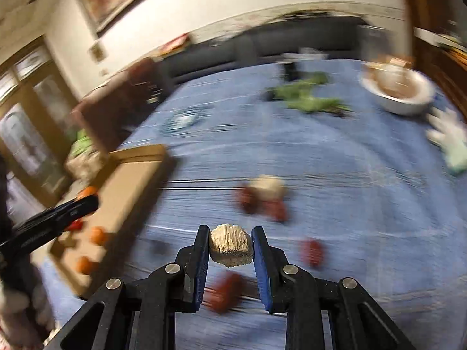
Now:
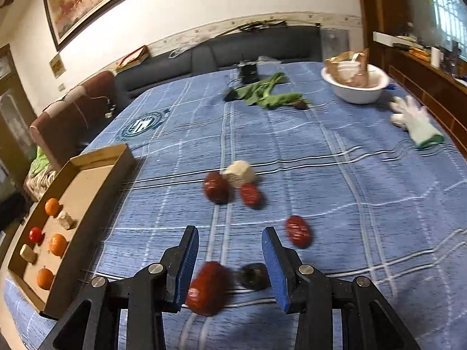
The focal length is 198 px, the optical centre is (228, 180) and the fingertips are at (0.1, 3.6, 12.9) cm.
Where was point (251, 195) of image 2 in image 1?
[276, 209]
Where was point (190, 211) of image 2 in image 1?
[219, 218]
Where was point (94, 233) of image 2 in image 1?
[132, 228]
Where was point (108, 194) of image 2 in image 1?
[146, 191]
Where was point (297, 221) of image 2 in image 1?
[315, 244]
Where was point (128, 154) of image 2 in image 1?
[165, 153]
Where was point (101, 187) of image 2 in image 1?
[139, 183]
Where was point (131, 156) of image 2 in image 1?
[169, 155]
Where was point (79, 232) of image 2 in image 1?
[118, 225]
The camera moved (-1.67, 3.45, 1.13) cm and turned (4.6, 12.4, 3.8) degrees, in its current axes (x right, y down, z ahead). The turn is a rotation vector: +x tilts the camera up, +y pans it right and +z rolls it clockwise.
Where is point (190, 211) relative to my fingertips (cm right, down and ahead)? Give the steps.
Match in image 1: (219, 218)
Lens distortion: small
With the camera's turn undone = (219, 218) rotated by (-4.6, -12.4, -3.8) degrees = (178, 238)
Shift in y = 238 - 211 = 27 px
Pixels from centre = 238 - 180 = 58 px
Depth = (focal length * move down - pixels from centre * move ahead) / shift = (198 * 3.45 - 58 * 1.13) / 27 = (683.1 - 65.54) / 27 = 617.56 / 27 = 22.9 cm
Right of the camera: about -4.5 cm
Down from the camera: about 3.7 cm
Offset = (right, down, depth) - fingertips = (-4.5, 3.7, 22.9) - (0.1, 3.6, 12.9) = (-4.6, 0.1, 10.0) cm
Would closing now pinch that exact spot? no
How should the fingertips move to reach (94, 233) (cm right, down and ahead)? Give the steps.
Match in image 1: (132, 228)
Lens distortion: too large to triangulate
Depth by eye: about 21.9 cm
Right of the camera: about -18.5 cm
Down from the camera: about 7.4 cm
Offset = (right, down, depth) - fingertips = (-18.5, 7.4, 21.9) - (0.1, 3.6, 12.9) = (-18.6, 3.8, 9.0) cm
Would closing now pinch that exact spot? no
